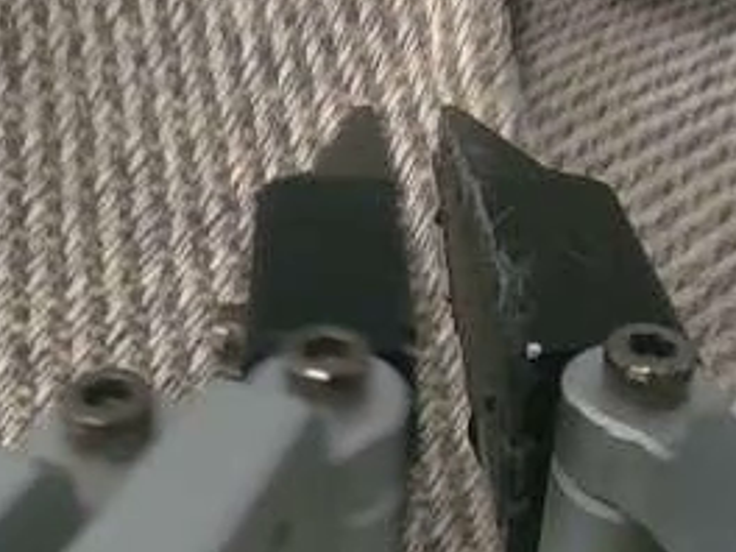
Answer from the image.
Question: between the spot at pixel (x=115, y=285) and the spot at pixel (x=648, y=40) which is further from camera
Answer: Looks like the spot at pixel (x=648, y=40).

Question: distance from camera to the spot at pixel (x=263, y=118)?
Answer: 13.3 centimetres.

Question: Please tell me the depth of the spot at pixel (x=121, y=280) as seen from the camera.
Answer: The depth is 12.6 centimetres.

